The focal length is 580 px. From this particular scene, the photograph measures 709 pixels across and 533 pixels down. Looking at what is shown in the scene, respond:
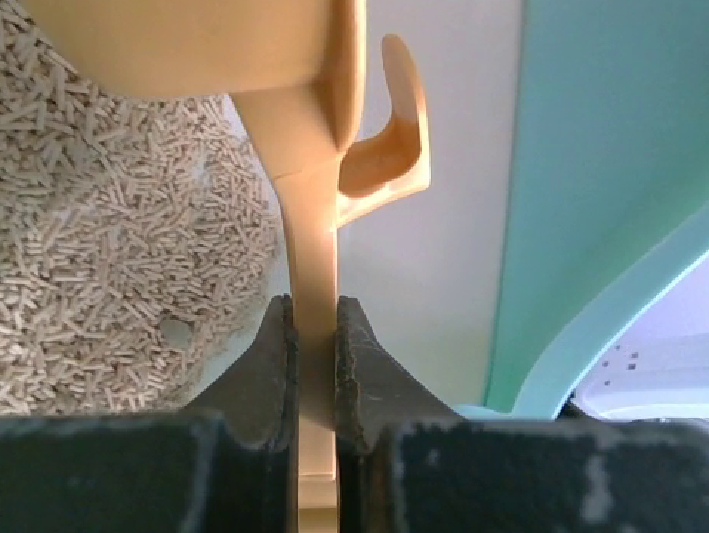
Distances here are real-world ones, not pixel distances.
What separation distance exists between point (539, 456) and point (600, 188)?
113 mm

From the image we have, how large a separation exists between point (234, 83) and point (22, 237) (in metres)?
0.080

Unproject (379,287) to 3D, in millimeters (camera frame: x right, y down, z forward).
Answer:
(9, 8, 225)

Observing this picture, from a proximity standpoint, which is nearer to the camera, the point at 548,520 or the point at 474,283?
the point at 548,520

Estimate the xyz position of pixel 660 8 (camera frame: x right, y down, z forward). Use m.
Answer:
(0.060, -0.051, 0.112)

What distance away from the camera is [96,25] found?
6.8 centimetres

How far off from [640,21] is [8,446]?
0.128 meters

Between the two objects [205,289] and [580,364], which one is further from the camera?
[205,289]

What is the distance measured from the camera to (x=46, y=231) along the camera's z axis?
5.26 inches

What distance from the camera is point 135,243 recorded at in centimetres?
16.2

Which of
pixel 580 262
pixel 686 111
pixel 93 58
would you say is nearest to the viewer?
pixel 93 58

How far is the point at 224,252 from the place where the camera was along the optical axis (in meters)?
0.196

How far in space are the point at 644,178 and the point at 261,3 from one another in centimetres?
9.2

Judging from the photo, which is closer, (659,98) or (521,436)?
(521,436)

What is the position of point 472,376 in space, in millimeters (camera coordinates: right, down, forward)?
(43, 40, 216)

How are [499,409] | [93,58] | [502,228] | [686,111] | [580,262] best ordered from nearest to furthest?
1. [93,58]
2. [686,111]
3. [580,262]
4. [502,228]
5. [499,409]

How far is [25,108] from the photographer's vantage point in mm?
114

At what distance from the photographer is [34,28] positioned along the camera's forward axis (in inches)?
4.40

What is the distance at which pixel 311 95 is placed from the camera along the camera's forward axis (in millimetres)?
85

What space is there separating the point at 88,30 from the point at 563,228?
4.77 inches

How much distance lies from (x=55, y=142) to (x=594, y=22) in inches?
4.71

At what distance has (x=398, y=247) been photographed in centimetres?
20.3

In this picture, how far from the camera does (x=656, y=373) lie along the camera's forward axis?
47.3 centimetres
